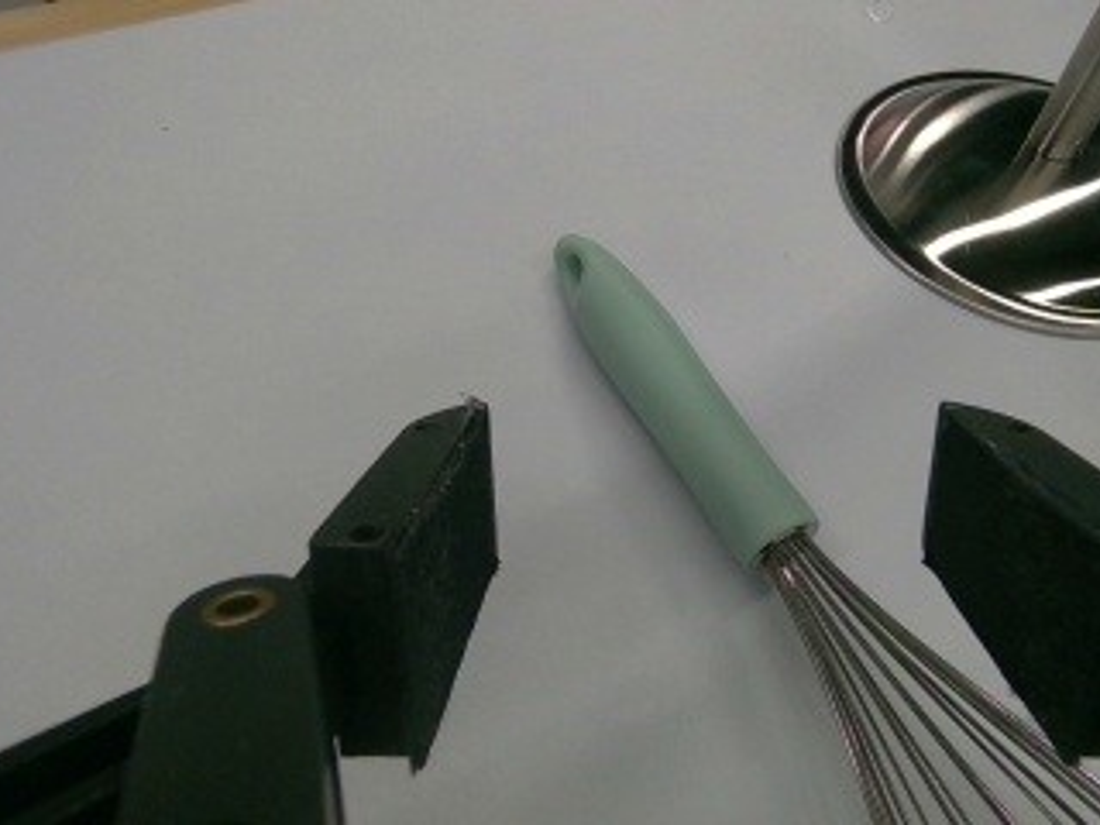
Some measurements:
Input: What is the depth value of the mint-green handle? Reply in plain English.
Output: That's 200 mm.
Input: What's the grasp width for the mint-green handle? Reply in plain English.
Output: Around 24 mm across.
